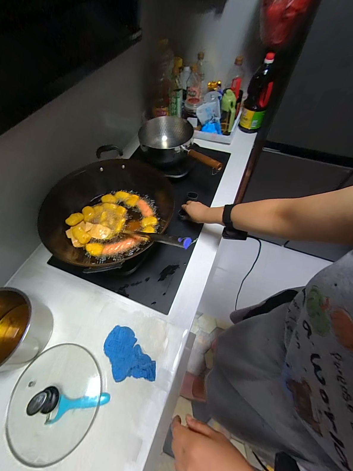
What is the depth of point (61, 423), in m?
0.411
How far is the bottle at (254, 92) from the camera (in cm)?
92.2
